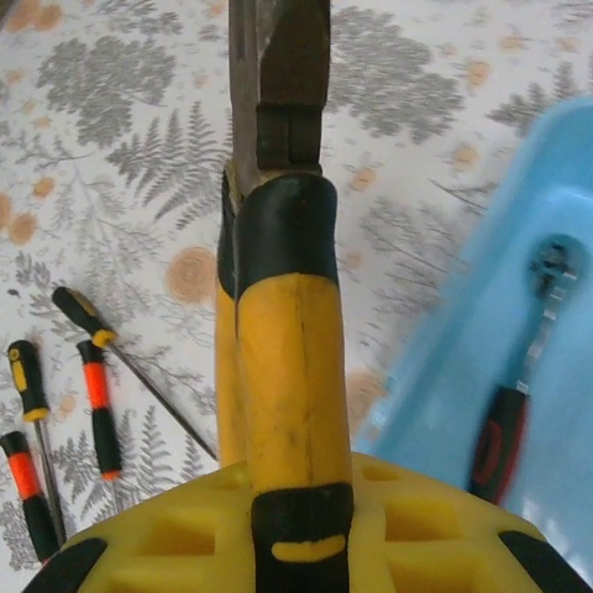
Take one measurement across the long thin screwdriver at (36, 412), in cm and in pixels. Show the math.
Physical size ≈ 12.6 cm
Opposite edges: (18, 340), (61, 511)
Apparent size = sqrt((61 - 18)^2 + (511 - 340)^2) = 176 px
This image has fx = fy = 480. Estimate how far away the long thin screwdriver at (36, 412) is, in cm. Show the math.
Depth = focal length * physical size / apparent size = 480 * 12.6 / 176 = 34.4 cm
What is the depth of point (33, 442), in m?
0.34
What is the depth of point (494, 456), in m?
0.23
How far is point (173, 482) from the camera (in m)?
0.30
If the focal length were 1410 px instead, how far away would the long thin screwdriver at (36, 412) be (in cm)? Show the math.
Depth = focal length * physical size / apparent size = 1410 * 12.6 / 176 = 100.9 cm
